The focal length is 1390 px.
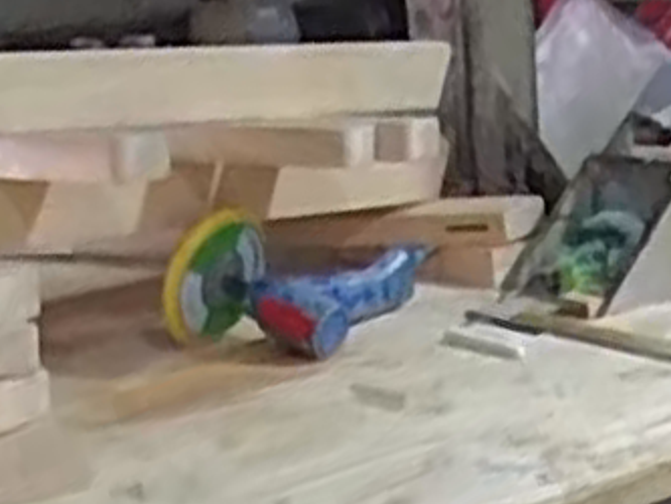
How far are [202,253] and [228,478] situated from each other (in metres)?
0.321

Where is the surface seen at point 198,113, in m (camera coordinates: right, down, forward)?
(-0.111, -0.112, 1.128)

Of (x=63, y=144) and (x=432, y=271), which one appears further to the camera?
(x=432, y=271)

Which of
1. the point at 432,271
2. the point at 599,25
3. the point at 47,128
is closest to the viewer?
the point at 47,128

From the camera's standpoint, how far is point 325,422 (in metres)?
0.939

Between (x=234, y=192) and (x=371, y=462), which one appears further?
(x=234, y=192)

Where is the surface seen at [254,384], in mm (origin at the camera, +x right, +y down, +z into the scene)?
(-61, 100, 1054)

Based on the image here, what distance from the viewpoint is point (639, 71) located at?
1698 mm

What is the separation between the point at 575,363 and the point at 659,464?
244 millimetres

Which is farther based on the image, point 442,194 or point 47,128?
point 442,194

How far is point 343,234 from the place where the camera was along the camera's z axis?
1.407m

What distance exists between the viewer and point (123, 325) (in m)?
1.292

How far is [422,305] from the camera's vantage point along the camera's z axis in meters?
1.269

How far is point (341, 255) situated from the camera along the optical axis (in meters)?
1.437

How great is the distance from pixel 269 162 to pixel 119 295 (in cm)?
35.2

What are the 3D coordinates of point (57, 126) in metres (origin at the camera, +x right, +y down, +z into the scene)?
(-0.203, -0.092, 1.014)

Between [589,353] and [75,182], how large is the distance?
41.3cm

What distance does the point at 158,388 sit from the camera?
1.068 metres

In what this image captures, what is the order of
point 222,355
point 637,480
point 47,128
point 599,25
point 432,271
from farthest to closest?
1. point 599,25
2. point 432,271
3. point 222,355
4. point 47,128
5. point 637,480

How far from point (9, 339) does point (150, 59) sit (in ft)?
0.993

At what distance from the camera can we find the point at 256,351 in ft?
3.797

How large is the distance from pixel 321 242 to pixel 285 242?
0.054 meters

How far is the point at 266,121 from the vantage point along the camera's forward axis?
118.0cm
